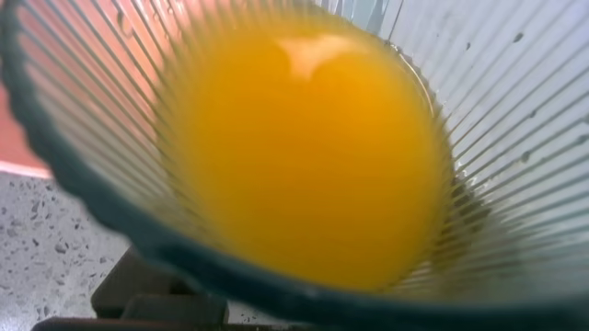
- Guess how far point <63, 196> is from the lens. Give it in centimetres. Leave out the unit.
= 15.8
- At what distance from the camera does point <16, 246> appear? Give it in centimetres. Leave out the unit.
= 14.5
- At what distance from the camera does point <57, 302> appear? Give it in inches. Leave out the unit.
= 5.8
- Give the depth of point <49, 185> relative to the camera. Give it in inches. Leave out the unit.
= 6.1
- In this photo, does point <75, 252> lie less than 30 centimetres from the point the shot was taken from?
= Yes
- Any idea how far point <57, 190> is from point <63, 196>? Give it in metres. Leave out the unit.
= 0.004
